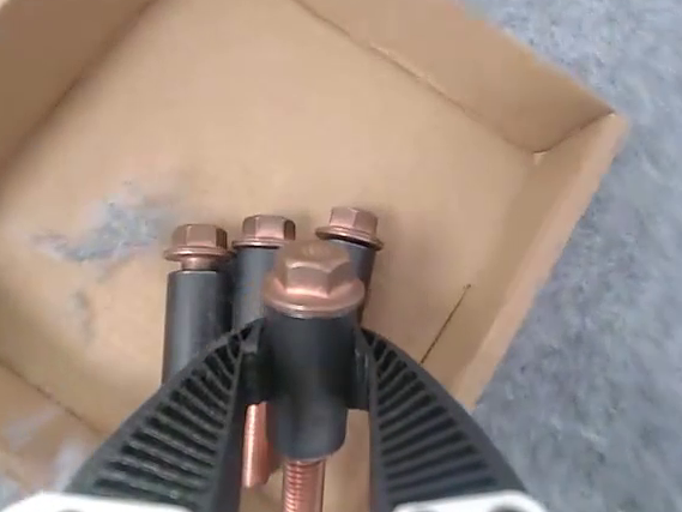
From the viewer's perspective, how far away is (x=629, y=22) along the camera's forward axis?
20.3 centimetres

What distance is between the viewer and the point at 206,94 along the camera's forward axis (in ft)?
0.61

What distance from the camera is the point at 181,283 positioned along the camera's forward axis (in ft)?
0.52

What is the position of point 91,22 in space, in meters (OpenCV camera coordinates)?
(-0.081, -0.076, 0.175)

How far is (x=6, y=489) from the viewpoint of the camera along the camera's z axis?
0.16 m

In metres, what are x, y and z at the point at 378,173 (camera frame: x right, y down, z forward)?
(0.013, -0.028, 0.185)

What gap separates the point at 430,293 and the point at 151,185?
9.9cm

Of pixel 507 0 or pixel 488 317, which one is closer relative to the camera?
pixel 488 317

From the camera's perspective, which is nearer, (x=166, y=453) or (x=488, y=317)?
(x=166, y=453)

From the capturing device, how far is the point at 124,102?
18.4 centimetres

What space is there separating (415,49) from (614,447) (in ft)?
0.47

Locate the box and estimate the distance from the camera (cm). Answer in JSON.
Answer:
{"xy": [529, 252], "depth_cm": 15.3}

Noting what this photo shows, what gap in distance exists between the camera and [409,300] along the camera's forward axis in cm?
17.6

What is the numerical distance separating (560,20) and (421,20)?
0.06 meters

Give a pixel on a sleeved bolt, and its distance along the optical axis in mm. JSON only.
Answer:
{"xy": [312, 282], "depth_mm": 113}

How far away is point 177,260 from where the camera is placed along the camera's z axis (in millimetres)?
164

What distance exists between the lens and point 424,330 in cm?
17.5

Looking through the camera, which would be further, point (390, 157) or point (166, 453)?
point (390, 157)

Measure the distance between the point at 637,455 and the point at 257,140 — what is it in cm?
15.8
